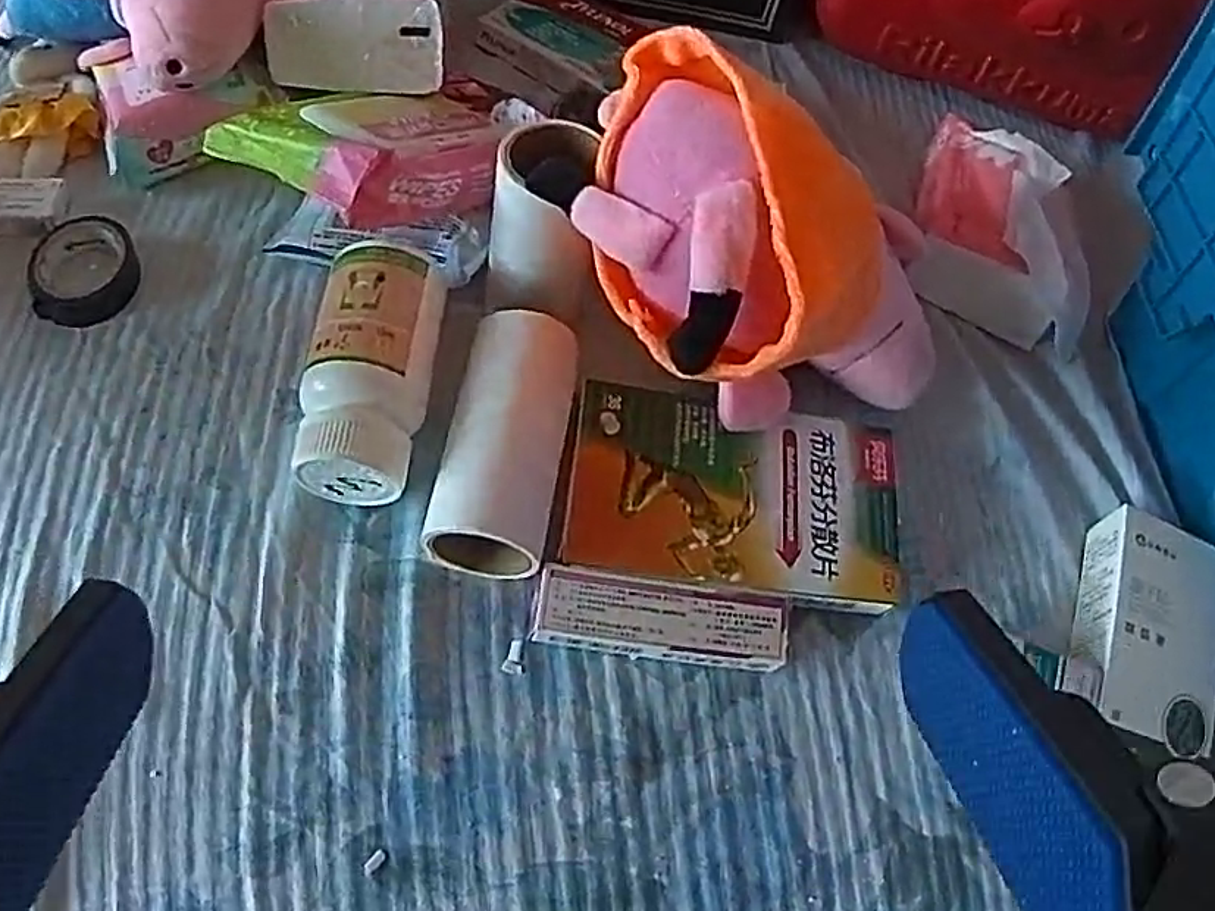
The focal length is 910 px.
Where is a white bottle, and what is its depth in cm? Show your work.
Location: (368, 354)
Opposite edges: (341, 503), (393, 242)
Span in the image = √((393 − 341)² + (503 − 242)²) = 266 px
Physical span ≈ 10.9 cm
Distance from the camera = focal length × physical span ÷ span in the image = 910 × 10.9 ÷ 266 = 37.3 cm
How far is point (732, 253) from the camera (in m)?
0.29
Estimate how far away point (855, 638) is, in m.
0.34
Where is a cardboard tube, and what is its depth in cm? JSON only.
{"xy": [489, 507], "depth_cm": 32.2}
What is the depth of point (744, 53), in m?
0.56
